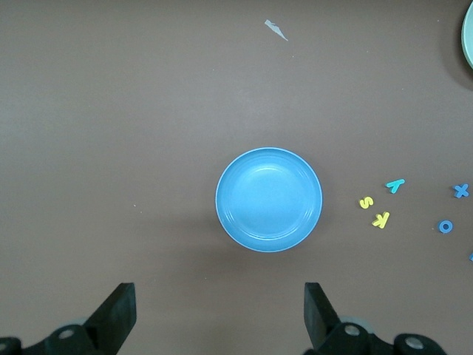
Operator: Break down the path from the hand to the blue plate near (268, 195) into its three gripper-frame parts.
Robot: right: 6.7 centimetres; up: 0.0 centimetres; forward: 38.6 centimetres
